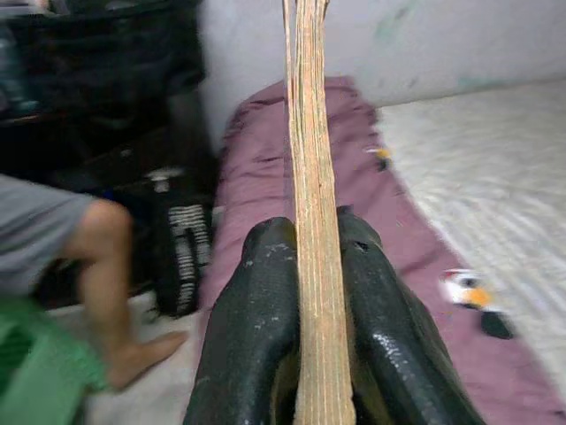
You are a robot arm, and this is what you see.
The distance between the camera and the point at (34, 94) comes out to 94.7 centimetres.
Looking through the camera, the board at (309, 177) is about 8.4 centimetres away.
The point at (112, 163) has a depth from the camera of 104.1 centimetres.
The photo places the point at (71, 61) at a depth of 89.3 centimetres.
